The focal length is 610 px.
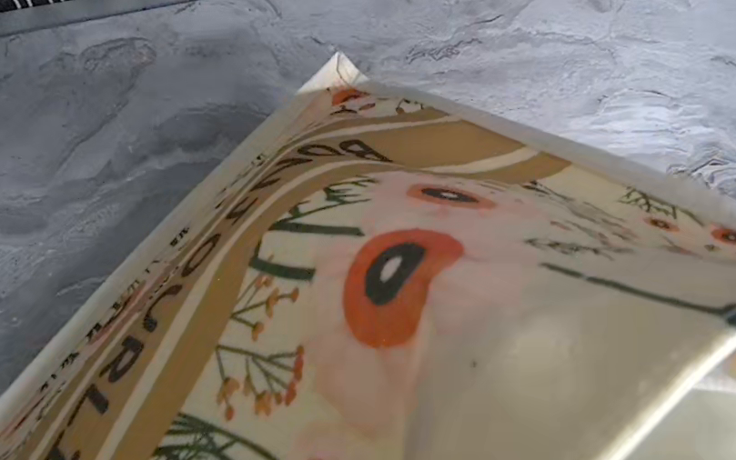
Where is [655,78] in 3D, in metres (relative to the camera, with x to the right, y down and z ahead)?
(0.277, -0.137, 0.559)

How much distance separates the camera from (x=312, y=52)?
51.9 cm

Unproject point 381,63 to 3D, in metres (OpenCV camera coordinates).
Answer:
(0.013, -0.136, 0.525)

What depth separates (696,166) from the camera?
530mm

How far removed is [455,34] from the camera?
21.51 inches

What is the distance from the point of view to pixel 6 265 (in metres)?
0.429

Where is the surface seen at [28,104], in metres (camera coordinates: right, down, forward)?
(-0.247, -0.088, 0.471)

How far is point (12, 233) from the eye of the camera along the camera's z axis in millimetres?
437

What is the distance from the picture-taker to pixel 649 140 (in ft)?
1.755

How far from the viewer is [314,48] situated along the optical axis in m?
0.521

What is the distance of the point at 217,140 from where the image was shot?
48.1 centimetres

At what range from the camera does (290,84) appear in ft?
1.659
